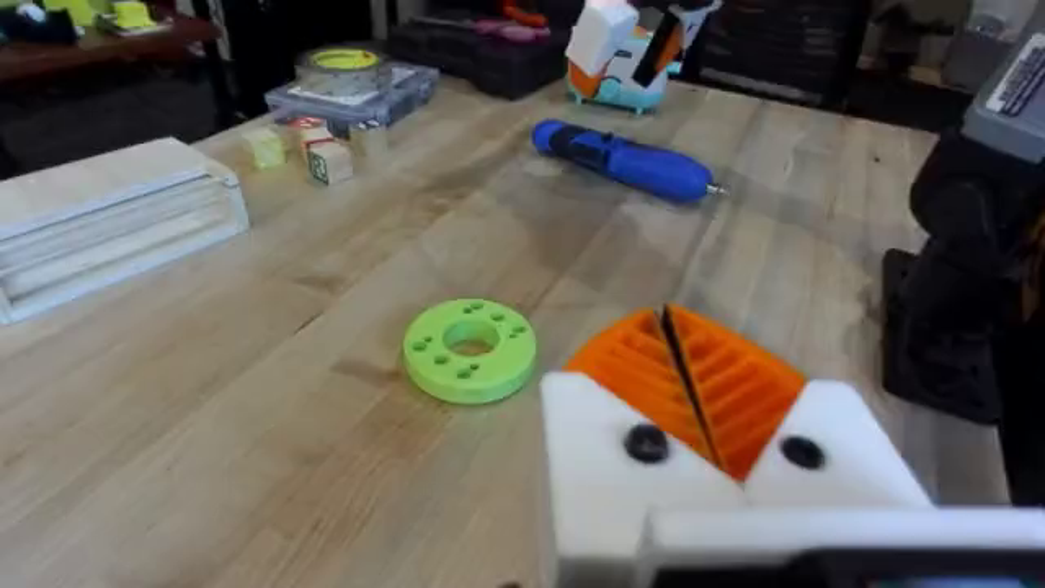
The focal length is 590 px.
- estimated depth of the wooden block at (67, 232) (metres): 0.44
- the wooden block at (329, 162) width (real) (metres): 0.04
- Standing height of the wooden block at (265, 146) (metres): 0.03
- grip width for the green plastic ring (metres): 0.09
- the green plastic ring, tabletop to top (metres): 0.02
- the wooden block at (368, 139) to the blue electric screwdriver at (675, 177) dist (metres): 0.32
